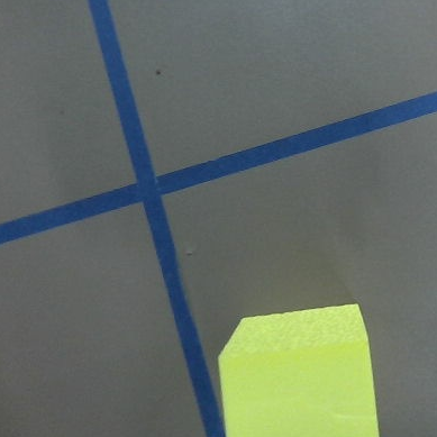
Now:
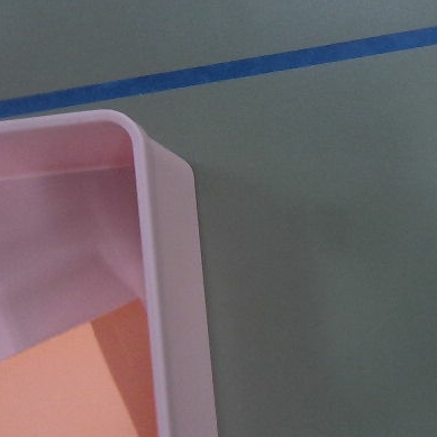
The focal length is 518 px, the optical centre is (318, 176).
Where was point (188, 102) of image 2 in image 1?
out of view
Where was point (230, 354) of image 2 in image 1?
out of view
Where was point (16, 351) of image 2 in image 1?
out of view
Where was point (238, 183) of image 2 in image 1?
out of view
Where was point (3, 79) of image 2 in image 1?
out of view
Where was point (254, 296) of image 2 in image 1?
out of view
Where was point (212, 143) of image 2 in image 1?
out of view
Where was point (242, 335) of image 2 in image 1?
out of view
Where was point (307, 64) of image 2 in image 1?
out of view
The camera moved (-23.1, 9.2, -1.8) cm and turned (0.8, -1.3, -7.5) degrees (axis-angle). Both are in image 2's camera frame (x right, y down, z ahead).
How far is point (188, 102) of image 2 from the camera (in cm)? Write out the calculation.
Same point in image 1: out of view, so can't triangulate
Depth by eye ≈ 29.4 cm
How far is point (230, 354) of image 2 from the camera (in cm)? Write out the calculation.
Same point in image 1: out of view, so can't triangulate
Depth by eye ≈ 28.8 cm
